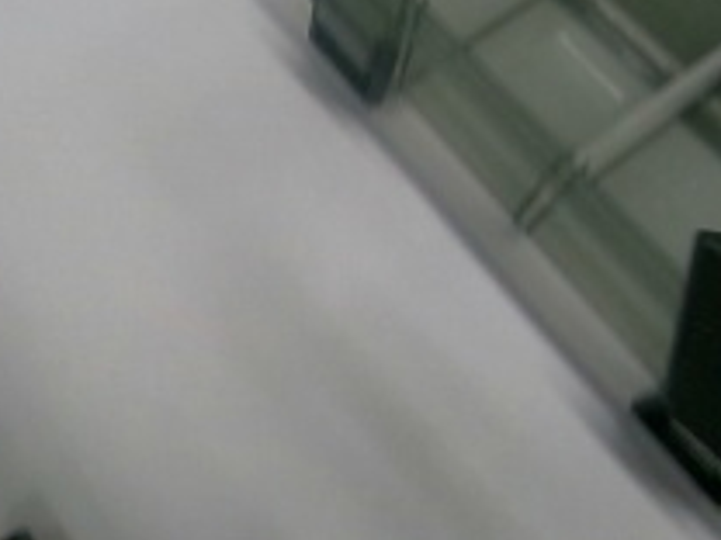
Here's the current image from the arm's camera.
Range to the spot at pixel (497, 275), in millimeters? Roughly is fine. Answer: About 190 millimetres from the camera.
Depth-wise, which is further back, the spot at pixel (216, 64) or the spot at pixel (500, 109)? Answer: The spot at pixel (216, 64).
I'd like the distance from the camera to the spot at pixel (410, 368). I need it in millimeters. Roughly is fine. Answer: Its depth is about 182 millimetres.
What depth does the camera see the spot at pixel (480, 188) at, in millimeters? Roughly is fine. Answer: Depth: 196 millimetres.
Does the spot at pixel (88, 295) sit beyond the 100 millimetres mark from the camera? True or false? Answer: true
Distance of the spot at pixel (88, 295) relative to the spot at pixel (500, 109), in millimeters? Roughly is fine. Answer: Close to 105 millimetres.
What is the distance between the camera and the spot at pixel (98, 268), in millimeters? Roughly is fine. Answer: Roughly 182 millimetres from the viewpoint.
